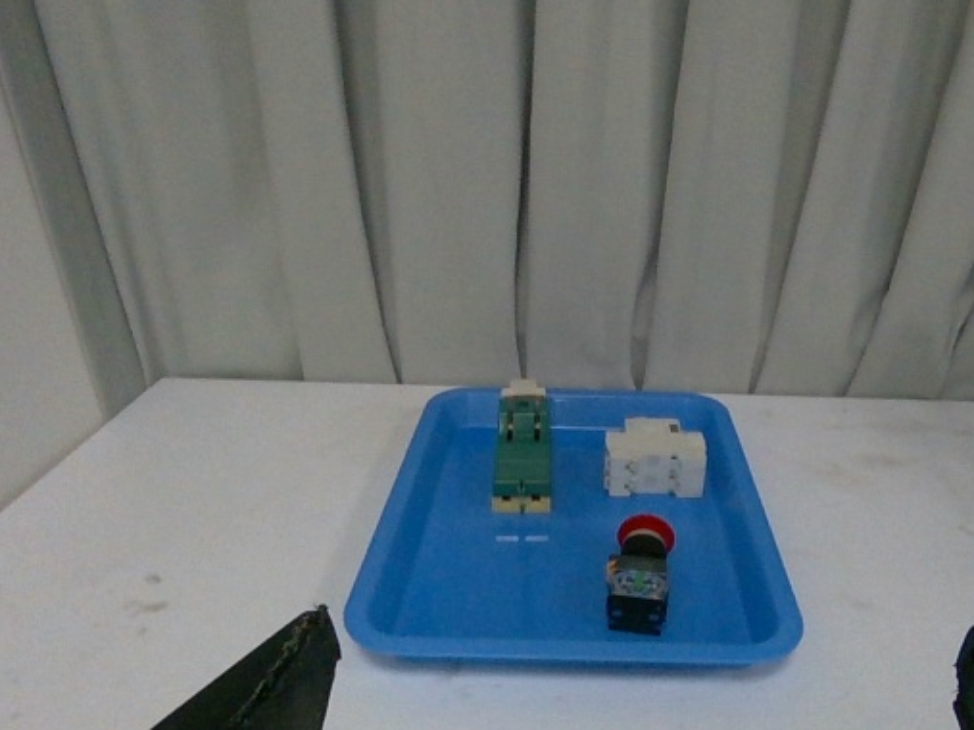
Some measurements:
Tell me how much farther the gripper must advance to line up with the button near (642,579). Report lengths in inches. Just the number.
11
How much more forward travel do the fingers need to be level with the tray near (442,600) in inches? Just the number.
12
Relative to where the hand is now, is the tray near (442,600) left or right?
left
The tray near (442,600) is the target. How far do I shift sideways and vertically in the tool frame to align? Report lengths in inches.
3 left, 10 down
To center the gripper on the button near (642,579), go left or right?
right
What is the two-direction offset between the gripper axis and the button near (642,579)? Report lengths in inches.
1 right, 9 down
